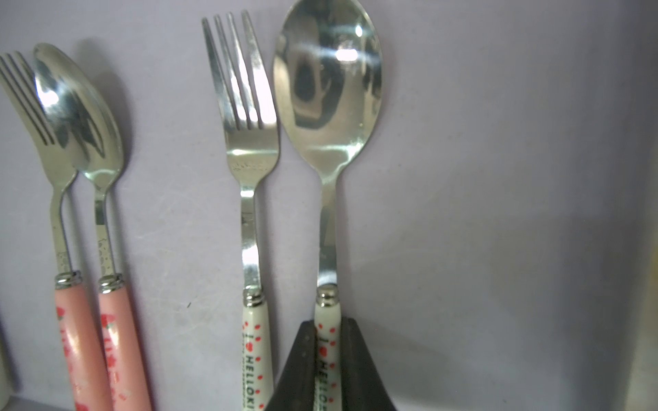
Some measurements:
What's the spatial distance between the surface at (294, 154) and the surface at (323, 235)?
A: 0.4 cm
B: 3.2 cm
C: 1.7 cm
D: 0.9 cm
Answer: B
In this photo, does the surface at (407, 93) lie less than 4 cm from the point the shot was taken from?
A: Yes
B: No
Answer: B
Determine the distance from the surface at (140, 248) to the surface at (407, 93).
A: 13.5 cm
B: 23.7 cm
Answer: A
